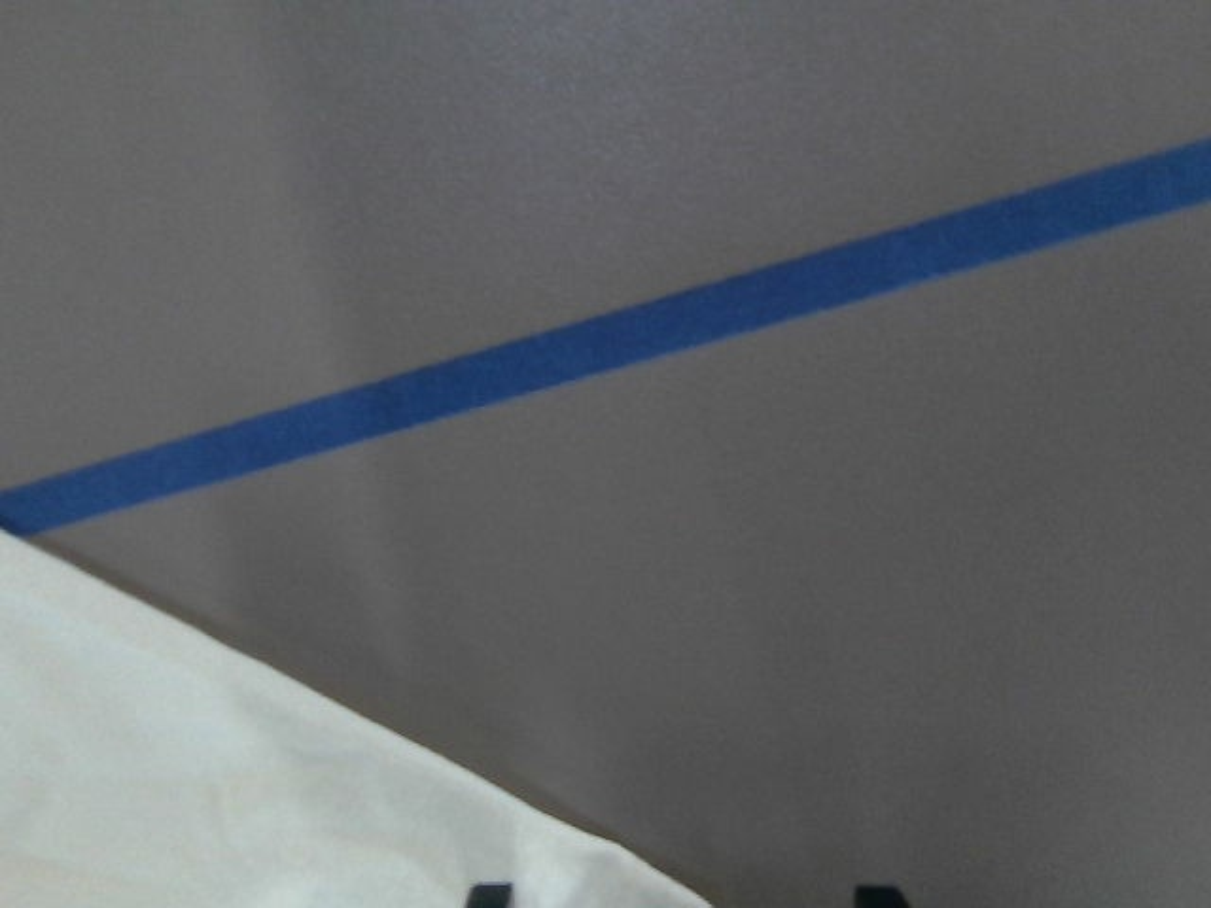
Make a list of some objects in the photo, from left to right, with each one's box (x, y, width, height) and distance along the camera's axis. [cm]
- blue tape strip: [0, 140, 1211, 395]; 14.6 cm
- white cloth: [0, 533, 704, 375]; 17.0 cm

